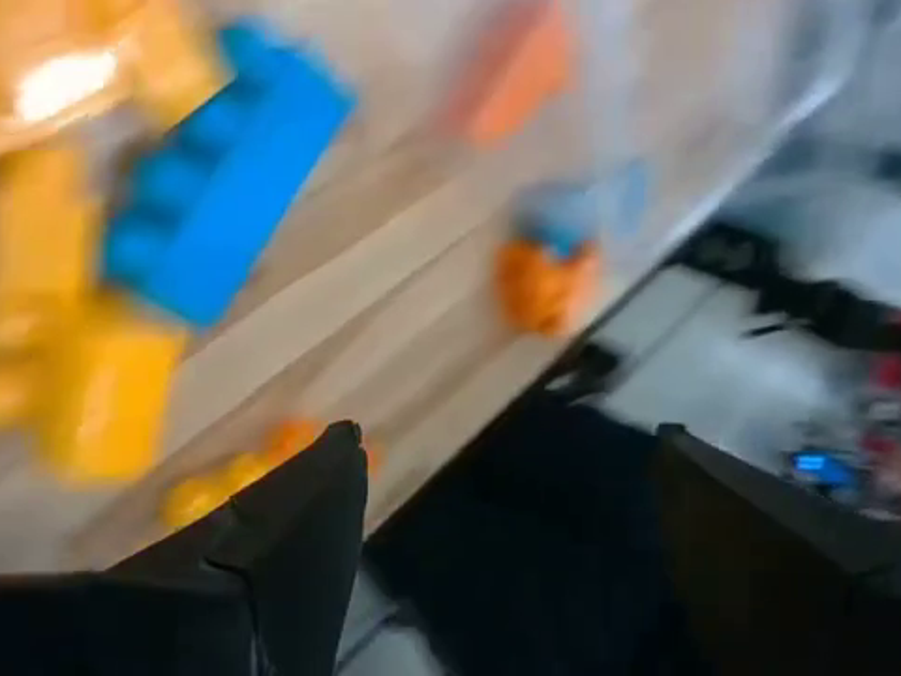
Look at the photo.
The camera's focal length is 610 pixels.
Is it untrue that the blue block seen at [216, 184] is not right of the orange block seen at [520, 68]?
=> no
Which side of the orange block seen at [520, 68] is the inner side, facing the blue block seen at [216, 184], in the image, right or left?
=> left
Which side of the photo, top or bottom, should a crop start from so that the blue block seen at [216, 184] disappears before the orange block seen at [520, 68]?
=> bottom
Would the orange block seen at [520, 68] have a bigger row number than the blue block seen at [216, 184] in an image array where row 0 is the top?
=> no
